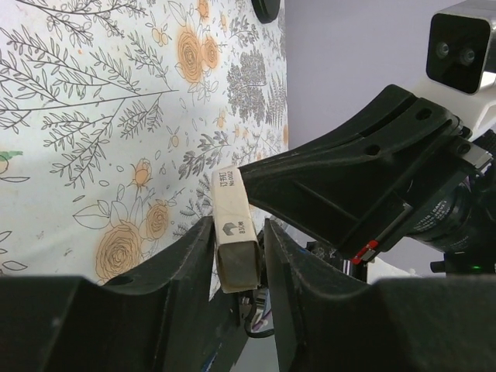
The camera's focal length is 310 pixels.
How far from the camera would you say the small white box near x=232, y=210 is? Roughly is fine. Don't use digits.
Five inches

